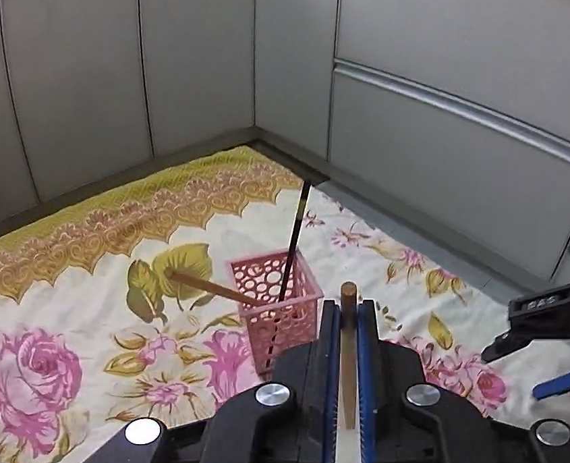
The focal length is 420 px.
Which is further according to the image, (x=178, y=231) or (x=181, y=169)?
(x=181, y=169)

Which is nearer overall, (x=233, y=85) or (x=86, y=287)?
(x=86, y=287)

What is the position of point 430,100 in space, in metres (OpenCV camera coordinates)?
(0.325, -0.299, 0.870)

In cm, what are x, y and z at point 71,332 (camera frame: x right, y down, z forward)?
(-25.9, 12.0, 44.2)

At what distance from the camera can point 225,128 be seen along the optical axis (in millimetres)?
1414

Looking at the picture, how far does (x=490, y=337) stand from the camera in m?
0.427

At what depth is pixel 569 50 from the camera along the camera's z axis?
569mm

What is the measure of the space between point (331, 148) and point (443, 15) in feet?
1.778

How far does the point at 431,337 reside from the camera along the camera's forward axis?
0.439m

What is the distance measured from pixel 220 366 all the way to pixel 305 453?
0.373 meters

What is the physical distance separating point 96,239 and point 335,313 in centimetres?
54.0

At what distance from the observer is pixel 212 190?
685mm

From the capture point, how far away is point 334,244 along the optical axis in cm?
57.9

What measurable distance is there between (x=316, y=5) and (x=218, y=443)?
115.7 cm

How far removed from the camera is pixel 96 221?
0.603 meters

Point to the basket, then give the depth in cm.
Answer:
[276,311], 36.3 cm

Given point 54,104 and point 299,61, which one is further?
point 299,61

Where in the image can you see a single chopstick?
(347, 358)

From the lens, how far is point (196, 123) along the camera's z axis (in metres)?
1.325
